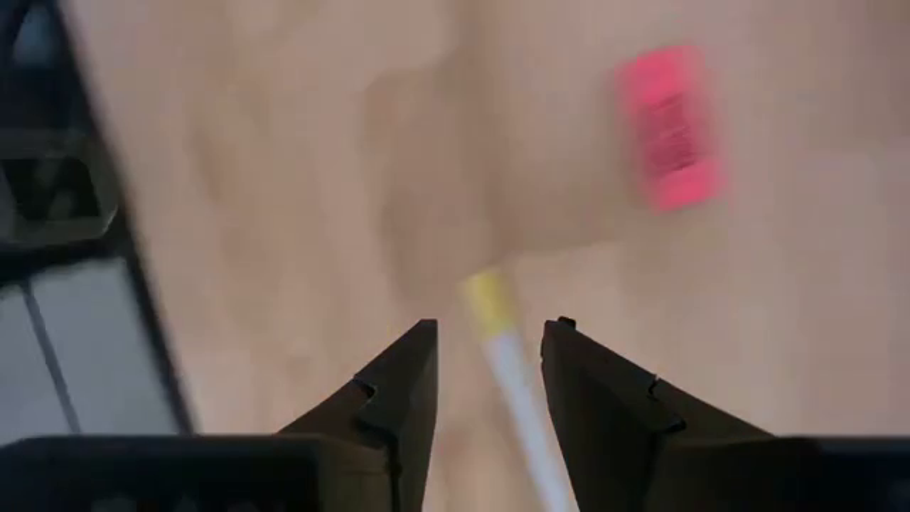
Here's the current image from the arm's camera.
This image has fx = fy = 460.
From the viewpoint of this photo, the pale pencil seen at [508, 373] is 7.5 inches away.
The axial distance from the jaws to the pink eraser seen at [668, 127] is 2.3 inches.
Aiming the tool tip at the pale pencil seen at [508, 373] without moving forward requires 0.5 inches to the right and 2.2 inches down.
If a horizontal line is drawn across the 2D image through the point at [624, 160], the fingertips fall below it.
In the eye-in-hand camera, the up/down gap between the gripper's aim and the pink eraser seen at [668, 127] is 1.7 inches up.
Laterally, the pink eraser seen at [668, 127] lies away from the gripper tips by 2.4 inches to the right.
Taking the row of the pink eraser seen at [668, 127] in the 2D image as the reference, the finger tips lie below it.
